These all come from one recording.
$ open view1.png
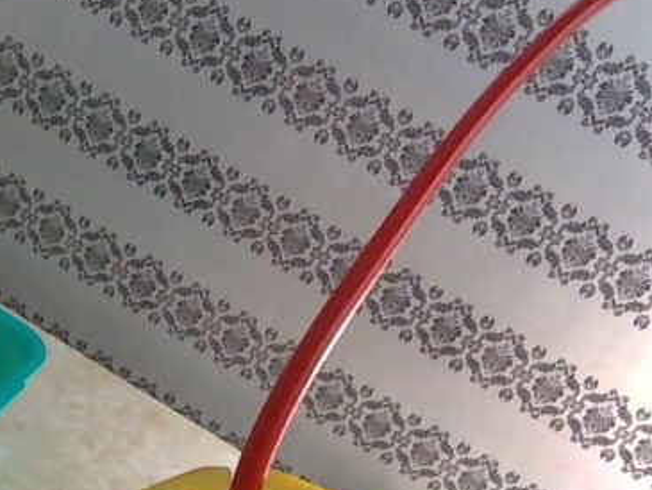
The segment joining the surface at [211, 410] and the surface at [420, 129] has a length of 0.383 metres.
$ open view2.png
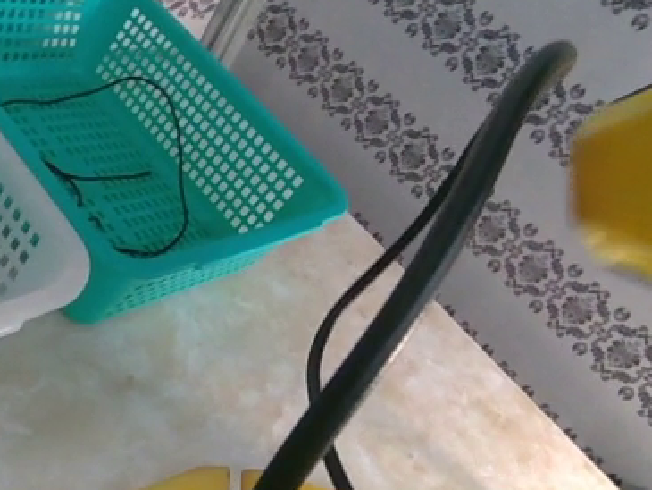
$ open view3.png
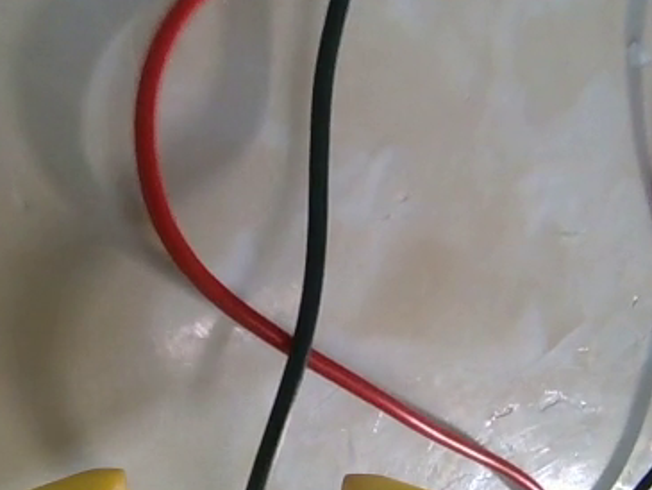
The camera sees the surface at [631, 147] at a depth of 0.172 metres.
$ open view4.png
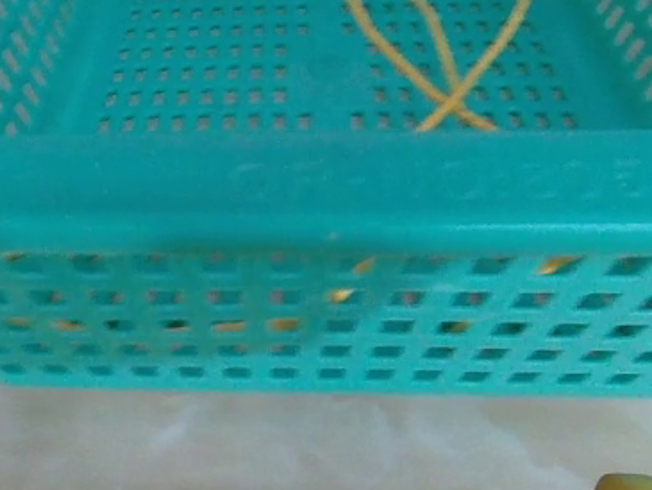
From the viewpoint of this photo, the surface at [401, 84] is 0.262 metres away.
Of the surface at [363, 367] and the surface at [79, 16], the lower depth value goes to the surface at [363, 367].
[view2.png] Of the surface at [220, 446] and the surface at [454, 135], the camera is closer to the surface at [220, 446].
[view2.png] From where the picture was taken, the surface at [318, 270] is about 0.685 metres away.
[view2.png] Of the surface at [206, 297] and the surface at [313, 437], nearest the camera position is the surface at [313, 437].
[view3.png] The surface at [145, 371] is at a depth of 0.107 metres.
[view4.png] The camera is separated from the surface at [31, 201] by 0.077 metres.
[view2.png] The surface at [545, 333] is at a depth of 0.781 metres.
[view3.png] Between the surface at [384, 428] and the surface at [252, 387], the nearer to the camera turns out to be the surface at [252, 387].
